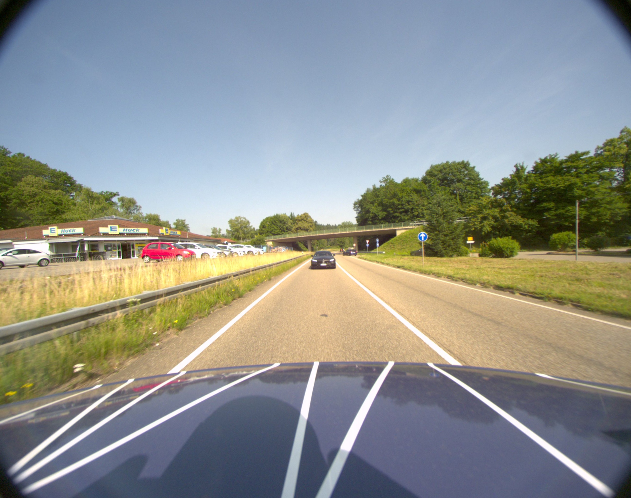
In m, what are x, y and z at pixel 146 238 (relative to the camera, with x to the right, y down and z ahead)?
(-23.54, -1.78, 30.73)

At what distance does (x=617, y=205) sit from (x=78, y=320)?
159 feet

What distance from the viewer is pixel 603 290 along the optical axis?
6474mm

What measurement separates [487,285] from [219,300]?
30.4 feet

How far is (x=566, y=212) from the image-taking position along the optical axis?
3035cm

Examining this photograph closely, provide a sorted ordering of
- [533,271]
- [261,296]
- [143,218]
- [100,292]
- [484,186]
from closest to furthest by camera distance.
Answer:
[100,292] < [261,296] < [533,271] < [484,186] < [143,218]

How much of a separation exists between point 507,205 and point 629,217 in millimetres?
14481

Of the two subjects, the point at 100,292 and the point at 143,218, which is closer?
the point at 100,292

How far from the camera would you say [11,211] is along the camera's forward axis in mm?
52218

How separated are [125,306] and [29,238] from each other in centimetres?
3928

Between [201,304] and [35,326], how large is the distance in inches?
101

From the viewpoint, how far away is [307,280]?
12.0 meters

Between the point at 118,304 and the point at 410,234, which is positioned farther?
the point at 410,234

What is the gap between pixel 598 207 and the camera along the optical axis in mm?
29625

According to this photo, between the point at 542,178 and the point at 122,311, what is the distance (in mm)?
49395

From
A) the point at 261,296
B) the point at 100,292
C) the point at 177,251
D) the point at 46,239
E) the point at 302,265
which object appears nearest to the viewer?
the point at 100,292

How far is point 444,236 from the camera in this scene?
25.2 meters

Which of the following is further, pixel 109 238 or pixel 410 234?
pixel 410 234

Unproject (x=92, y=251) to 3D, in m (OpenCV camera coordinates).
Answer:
(-29.46, 0.03, 29.07)

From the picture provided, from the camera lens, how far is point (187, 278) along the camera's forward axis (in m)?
8.17

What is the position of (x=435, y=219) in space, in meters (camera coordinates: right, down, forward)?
(13.30, -3.54, 24.85)

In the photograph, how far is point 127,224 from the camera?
37311mm

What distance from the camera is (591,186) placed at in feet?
95.2
